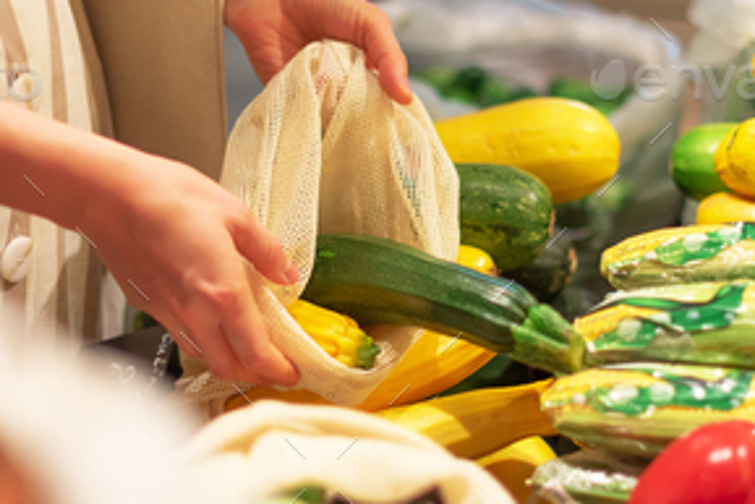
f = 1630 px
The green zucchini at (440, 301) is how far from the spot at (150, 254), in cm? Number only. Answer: 19.7
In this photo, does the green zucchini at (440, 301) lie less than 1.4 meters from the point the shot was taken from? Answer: Yes.
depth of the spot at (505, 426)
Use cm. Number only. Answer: 95.1
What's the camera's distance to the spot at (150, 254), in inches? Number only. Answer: 31.2
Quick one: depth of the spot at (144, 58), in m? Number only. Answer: 1.106
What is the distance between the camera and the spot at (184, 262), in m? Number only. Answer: 0.789
